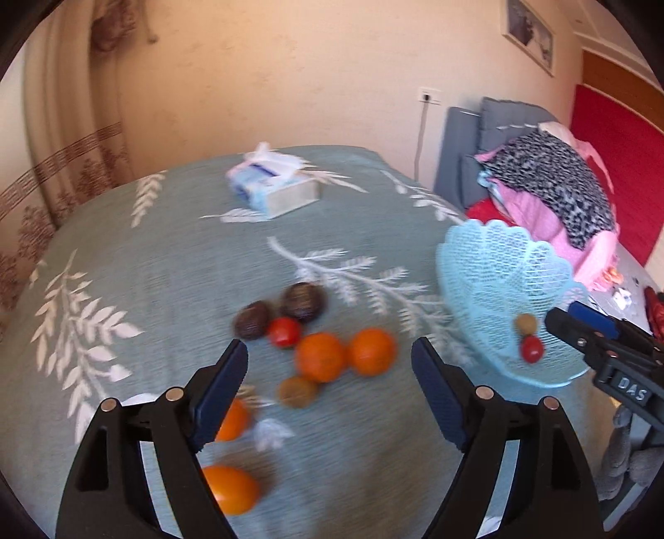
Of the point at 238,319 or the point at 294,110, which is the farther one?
the point at 294,110

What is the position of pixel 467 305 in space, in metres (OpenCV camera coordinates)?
(0.153, 0.035, 0.251)

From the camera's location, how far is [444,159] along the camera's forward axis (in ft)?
4.520

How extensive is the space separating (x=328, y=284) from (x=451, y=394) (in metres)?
0.205

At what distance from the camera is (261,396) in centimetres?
18.0

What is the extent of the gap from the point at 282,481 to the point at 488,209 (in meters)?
1.536

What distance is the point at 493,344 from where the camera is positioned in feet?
0.711

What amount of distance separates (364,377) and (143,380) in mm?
198

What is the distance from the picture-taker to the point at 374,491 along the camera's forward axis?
0.415 feet

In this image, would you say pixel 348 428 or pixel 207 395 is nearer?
pixel 207 395

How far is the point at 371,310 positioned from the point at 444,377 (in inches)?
6.65

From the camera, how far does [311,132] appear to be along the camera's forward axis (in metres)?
1.063

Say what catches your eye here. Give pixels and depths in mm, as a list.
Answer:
- tissue box [274, 187]: 328 mm
- brown kiwi [526, 323]: 215 mm
- teal leaf-print cloth [166, 256]: 284 mm
- red tomato [532, 349]: 186 mm
- light blue lattice basket [494, 290]: 264 mm

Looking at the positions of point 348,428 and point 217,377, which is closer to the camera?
point 217,377

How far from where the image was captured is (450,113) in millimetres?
1198

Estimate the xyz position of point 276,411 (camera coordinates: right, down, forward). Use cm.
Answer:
(-4.0, 10.5, 17.3)

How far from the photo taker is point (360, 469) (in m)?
0.140

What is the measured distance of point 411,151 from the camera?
1325mm
